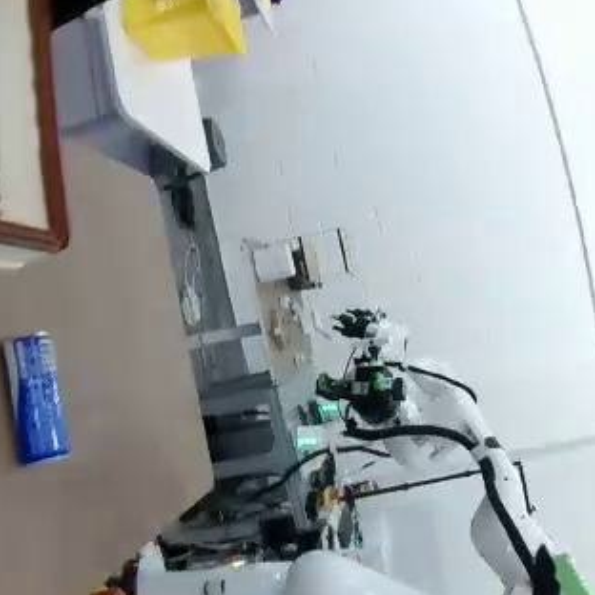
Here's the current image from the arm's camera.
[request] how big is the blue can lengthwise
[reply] From one end to the other, the blue can is roughly 12.9 centimetres.
